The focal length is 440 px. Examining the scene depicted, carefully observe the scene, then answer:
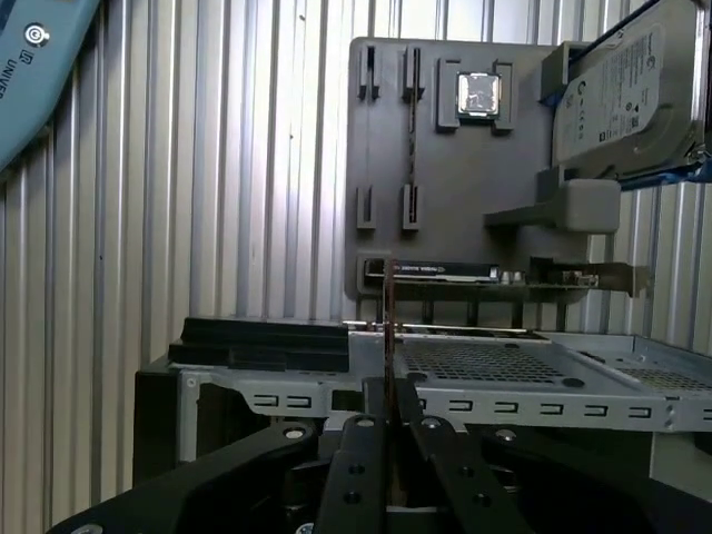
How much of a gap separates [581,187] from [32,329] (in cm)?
42.2

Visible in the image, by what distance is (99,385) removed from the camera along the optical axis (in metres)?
0.368

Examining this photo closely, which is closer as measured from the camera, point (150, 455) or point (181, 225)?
point (150, 455)

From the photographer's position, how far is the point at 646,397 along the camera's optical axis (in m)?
0.211

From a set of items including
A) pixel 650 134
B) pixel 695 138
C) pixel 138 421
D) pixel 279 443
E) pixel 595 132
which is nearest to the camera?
pixel 279 443

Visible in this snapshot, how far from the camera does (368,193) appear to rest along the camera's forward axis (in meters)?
0.356

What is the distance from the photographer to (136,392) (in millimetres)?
201

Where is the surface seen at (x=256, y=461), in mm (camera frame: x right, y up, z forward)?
(-23, -43, 99)

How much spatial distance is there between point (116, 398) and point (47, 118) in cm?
23.0

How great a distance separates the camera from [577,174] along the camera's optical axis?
12.75 inches

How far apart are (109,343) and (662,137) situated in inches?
16.58

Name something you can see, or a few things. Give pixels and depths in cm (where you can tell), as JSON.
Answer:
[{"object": "ram", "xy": [389, 323]}, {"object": "dark card", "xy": [445, 270], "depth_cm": 29.6}]

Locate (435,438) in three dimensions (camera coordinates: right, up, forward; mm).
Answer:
(19, -41, 108)

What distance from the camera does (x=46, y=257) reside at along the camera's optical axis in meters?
0.361

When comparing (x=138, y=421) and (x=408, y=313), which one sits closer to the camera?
(x=138, y=421)

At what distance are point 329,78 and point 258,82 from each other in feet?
0.193

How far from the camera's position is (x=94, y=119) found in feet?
1.169

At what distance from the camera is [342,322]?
37.1 cm
